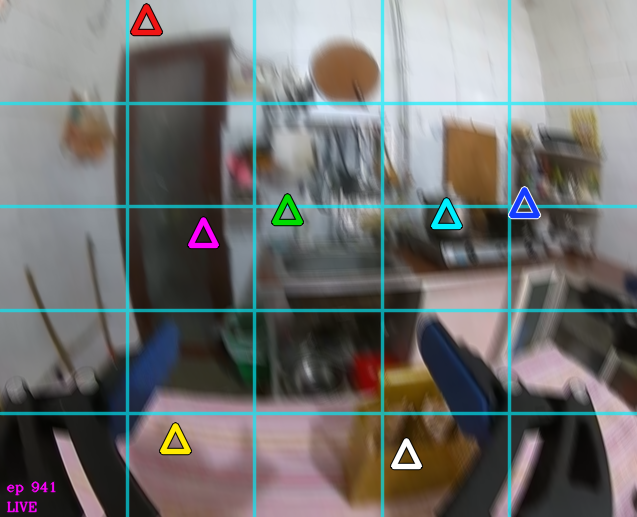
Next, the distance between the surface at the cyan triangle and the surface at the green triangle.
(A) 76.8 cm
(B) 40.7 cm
A
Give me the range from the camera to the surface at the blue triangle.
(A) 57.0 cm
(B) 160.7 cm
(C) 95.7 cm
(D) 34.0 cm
B
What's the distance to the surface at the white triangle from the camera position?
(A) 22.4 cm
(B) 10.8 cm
A
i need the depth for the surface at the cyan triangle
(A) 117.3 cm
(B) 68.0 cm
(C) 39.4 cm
A
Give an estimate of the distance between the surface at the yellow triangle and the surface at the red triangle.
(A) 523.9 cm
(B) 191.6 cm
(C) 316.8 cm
B
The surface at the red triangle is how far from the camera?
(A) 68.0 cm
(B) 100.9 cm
B
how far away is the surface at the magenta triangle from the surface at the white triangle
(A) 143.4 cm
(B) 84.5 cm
A
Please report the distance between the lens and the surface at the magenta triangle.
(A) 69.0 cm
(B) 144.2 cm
B
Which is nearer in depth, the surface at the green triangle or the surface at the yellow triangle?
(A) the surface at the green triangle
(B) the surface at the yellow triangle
B
